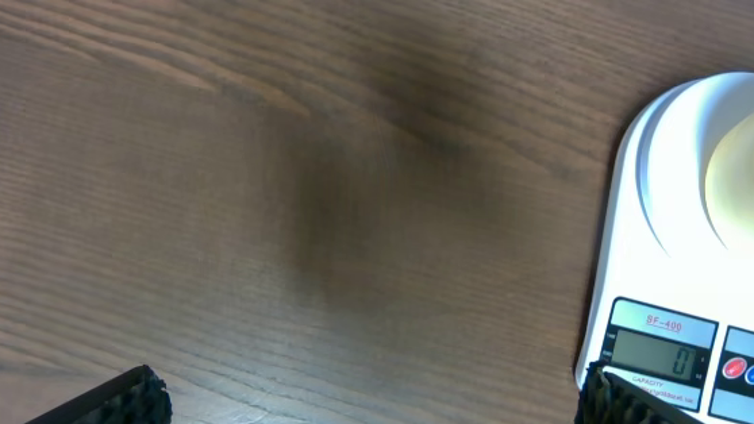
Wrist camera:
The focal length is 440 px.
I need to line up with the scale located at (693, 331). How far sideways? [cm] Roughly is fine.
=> The horizontal offset in the image from the tool tip to the scale located at (693, 331) is 19 centimeters to the right.
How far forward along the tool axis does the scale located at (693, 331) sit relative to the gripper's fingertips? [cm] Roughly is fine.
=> Looking down the gripper's axis, the fingertips are behind the scale located at (693, 331) by 14 centimeters.
